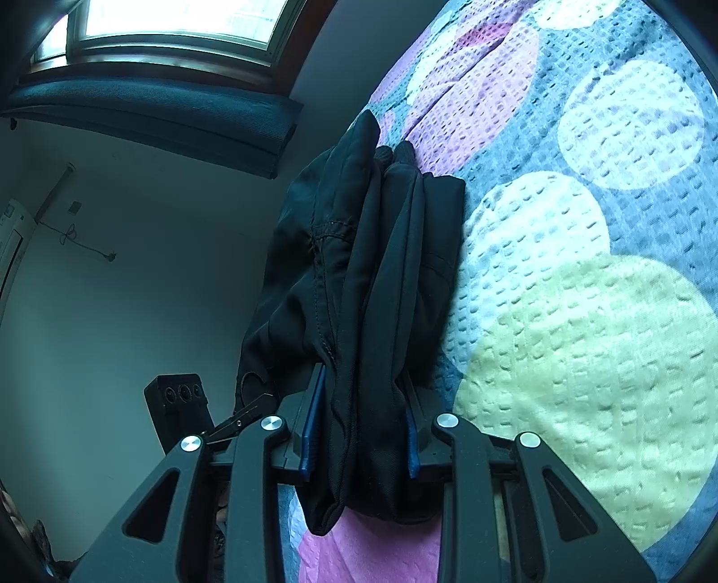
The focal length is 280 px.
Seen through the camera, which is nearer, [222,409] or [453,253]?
[453,253]

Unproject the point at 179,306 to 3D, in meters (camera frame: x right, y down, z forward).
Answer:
(-0.838, 0.024, 1.092)

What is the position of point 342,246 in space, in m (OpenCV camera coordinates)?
(-0.010, -0.030, 0.149)

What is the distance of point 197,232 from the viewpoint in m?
1.208

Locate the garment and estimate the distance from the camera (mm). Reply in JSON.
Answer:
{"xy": [372, 278], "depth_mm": 134}

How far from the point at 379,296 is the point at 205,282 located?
1.294 metres

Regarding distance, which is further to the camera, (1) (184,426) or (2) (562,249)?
(1) (184,426)

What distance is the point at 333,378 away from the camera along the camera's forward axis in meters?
0.115

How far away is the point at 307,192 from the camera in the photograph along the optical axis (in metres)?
0.218

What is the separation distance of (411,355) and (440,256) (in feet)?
0.173

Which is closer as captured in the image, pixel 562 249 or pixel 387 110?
pixel 562 249

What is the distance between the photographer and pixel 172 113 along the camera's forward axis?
501mm

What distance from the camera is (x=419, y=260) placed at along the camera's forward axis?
129 millimetres

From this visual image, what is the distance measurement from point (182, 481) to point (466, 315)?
0.405 ft

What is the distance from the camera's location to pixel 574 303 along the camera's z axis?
2.69 inches

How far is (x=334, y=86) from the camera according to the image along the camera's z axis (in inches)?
21.80

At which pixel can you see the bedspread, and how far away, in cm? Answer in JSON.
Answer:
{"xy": [583, 314], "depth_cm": 6.4}

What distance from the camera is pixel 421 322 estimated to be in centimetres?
12.8

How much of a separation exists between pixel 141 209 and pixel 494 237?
64.42 inches
